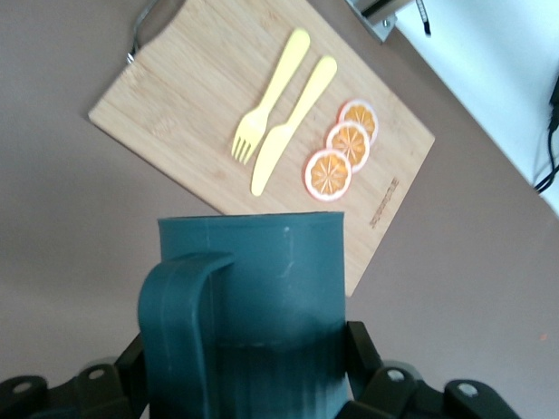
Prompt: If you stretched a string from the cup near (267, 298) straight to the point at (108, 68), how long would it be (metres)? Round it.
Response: 0.30 m.

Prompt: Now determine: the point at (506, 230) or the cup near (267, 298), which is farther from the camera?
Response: The point at (506, 230).

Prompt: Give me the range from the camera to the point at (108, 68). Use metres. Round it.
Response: 0.31 m.

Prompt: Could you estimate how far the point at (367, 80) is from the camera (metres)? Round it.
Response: 0.41 m.

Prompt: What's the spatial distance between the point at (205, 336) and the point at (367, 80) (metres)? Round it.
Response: 0.38 m.

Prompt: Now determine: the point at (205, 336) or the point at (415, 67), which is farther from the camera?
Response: The point at (415, 67).

